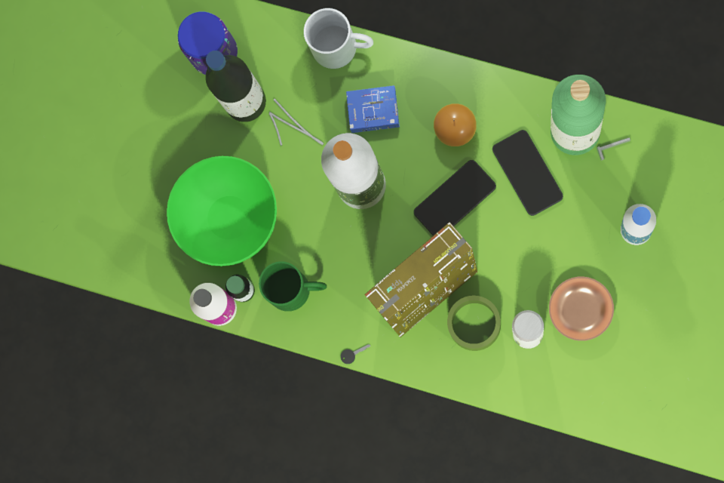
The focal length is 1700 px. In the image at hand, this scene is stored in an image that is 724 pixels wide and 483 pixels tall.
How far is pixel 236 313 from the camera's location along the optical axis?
3.027m

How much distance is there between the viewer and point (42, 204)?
10.145 feet

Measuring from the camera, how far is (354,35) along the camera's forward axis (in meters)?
2.986

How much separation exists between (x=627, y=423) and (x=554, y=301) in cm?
24.3

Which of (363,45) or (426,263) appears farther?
(363,45)

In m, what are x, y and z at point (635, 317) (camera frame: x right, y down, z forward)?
(0.476, 0.132, 2.956)

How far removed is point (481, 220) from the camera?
9.869 feet

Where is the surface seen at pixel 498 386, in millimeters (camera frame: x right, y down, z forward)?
(237, 252, 2962)

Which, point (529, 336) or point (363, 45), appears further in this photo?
point (363, 45)

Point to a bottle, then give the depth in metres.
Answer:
(234, 87), 2.876 metres

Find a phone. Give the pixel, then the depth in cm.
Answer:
(527,173), 300.4 cm

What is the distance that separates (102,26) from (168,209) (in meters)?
0.396

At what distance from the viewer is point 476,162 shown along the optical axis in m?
3.017

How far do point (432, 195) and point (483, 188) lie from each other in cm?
9.2

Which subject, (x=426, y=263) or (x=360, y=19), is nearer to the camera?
(x=426, y=263)

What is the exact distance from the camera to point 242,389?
3802 mm

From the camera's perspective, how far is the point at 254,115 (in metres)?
3.051

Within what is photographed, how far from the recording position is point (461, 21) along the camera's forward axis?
3879 millimetres

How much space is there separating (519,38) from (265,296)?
1.194m
